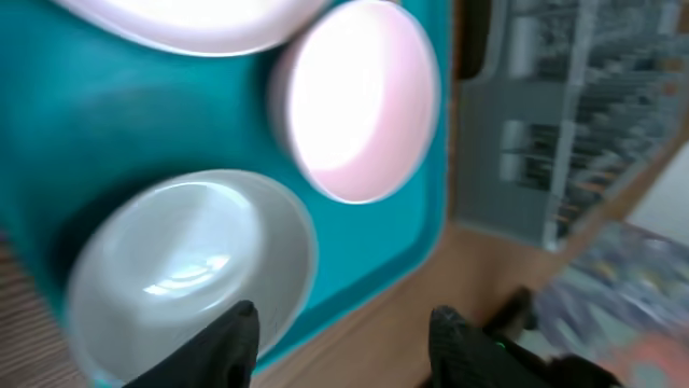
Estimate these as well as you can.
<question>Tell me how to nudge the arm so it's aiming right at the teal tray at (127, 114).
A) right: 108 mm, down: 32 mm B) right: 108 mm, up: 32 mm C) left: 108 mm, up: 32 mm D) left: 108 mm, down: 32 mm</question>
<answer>C) left: 108 mm, up: 32 mm</answer>
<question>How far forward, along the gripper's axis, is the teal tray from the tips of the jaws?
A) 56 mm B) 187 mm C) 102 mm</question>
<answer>C) 102 mm</answer>
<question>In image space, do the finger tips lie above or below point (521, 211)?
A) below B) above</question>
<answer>A) below</answer>
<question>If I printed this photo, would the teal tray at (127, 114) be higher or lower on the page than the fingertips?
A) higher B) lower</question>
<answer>A) higher</answer>
